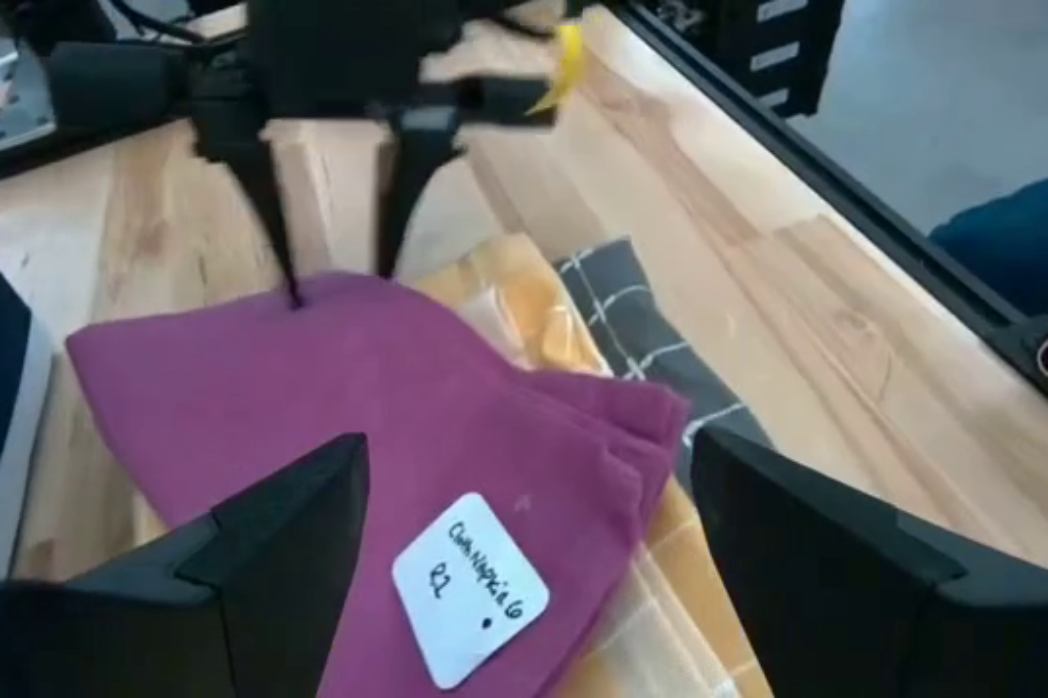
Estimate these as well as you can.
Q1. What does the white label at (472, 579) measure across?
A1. Best guess: 4.0 centimetres.

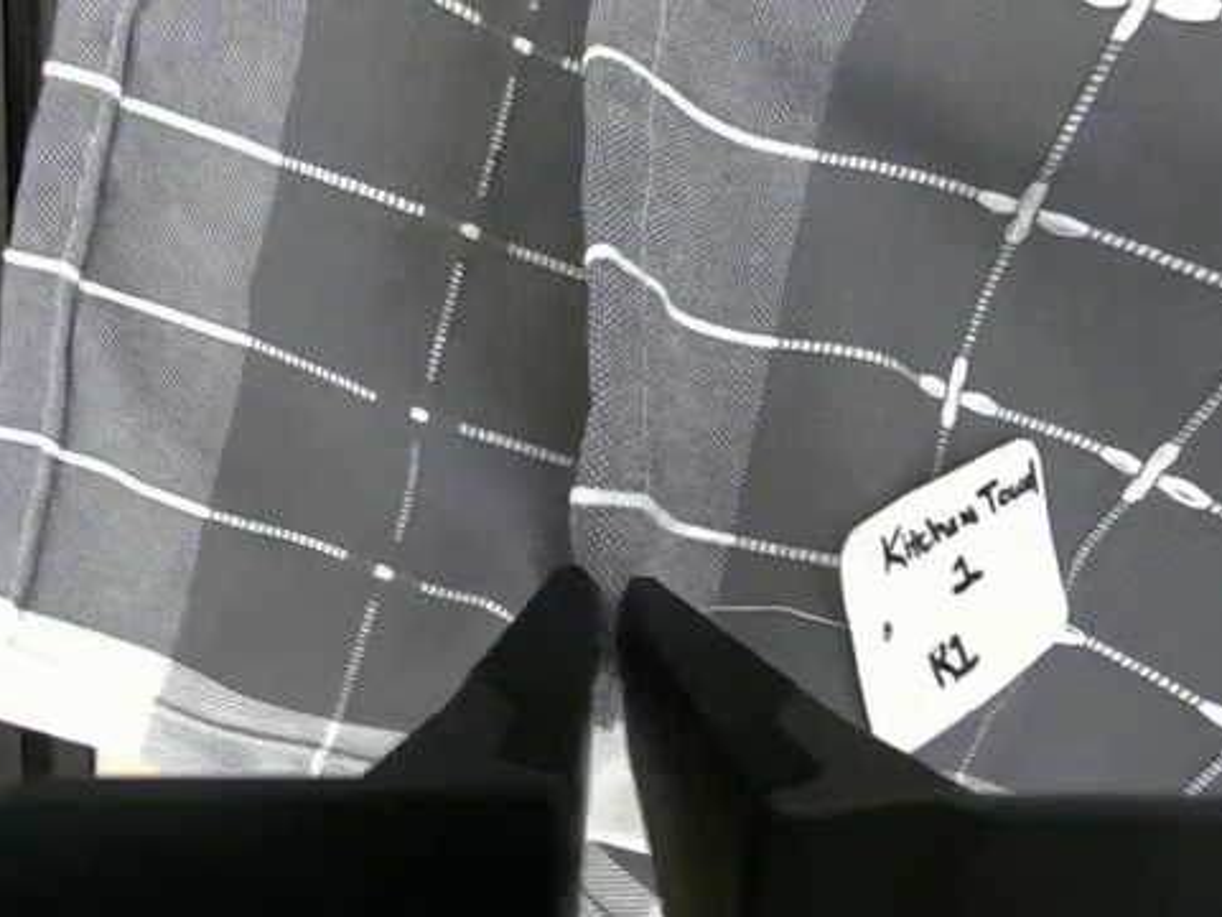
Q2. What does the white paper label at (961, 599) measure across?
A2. Best guess: 4.1 centimetres.

